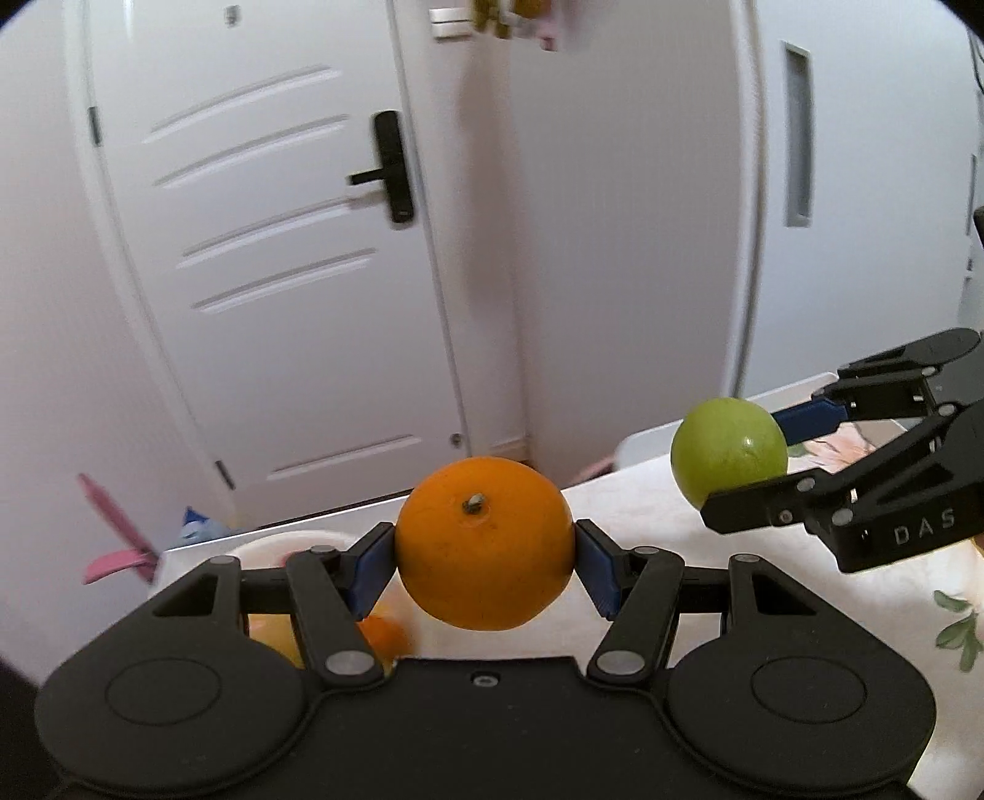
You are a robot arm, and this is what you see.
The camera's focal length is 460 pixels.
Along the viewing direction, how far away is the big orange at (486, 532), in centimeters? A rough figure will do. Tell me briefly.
In camera coordinates, the big orange at (486, 532) has a depth of 12 centimeters.
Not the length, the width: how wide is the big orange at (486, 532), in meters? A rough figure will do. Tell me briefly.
Measured across, the big orange at (486, 532) comes to 0.05 meters.
